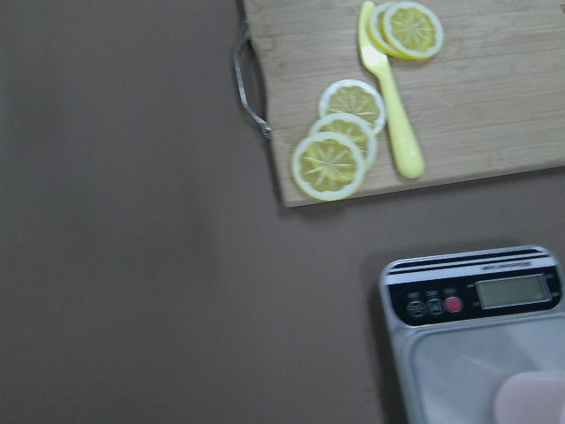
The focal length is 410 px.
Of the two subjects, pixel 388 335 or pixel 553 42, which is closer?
pixel 388 335

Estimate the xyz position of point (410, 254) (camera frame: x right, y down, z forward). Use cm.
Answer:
(10.8, 3.4, 34.7)

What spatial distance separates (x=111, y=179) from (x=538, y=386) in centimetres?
35.7

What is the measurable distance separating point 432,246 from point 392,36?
7.45 inches

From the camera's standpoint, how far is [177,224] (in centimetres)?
34.4

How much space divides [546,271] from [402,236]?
11.5 centimetres

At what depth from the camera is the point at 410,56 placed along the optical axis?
365 millimetres

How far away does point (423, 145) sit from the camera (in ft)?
1.163

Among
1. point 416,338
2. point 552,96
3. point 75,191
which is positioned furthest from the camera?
point 552,96

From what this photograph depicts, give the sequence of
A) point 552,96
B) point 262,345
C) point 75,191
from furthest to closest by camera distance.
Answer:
point 552,96
point 75,191
point 262,345

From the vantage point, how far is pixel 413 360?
29.1cm

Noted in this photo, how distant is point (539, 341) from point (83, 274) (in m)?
0.353

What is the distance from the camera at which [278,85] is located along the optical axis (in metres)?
0.363

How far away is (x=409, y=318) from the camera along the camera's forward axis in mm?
313

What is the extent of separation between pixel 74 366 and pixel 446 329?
28.1 cm

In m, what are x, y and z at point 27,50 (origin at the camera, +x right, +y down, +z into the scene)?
(-0.235, -0.151, 0.377)

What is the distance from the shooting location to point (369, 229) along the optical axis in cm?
35.0

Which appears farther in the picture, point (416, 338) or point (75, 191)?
point (75, 191)

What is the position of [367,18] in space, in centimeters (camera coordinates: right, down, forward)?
(7.8, -18.1, 37.7)

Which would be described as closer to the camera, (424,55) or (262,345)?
(262,345)

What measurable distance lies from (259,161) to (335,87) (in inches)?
3.66

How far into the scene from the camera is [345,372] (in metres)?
0.322

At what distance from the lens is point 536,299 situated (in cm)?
32.2
